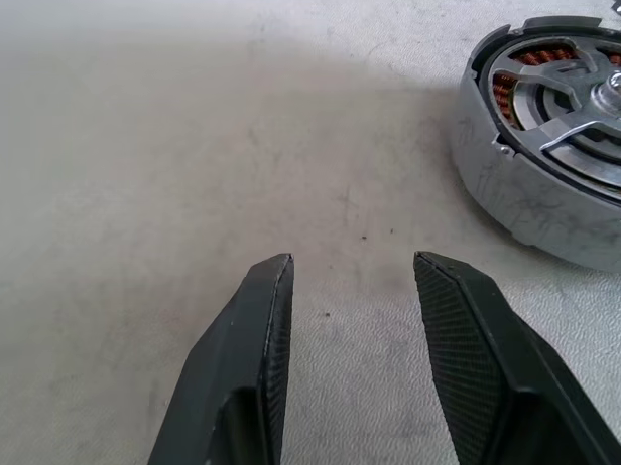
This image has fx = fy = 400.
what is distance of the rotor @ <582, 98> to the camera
About 111 millimetres from the camera.

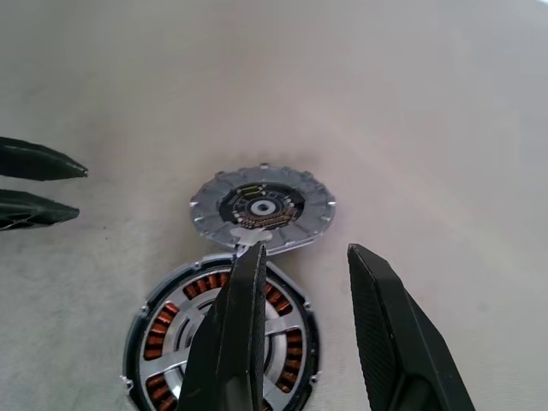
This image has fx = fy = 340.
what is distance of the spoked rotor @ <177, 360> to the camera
About 155 millimetres from the camera.

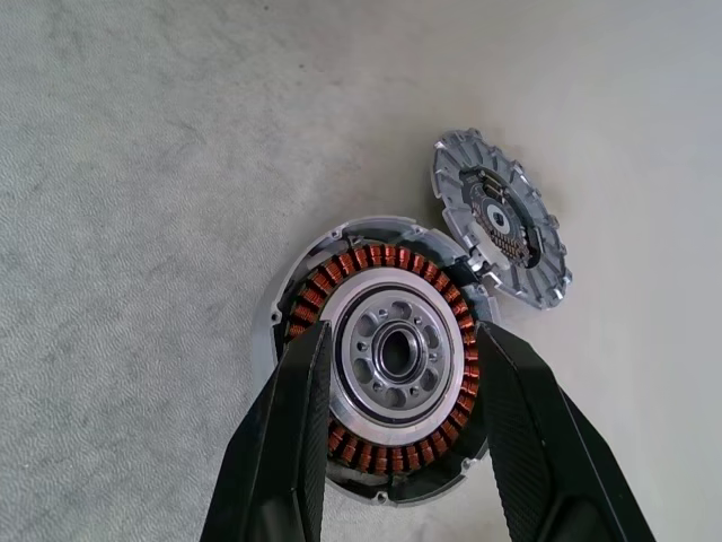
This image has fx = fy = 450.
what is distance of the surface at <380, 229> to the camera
About 156 millimetres from the camera.

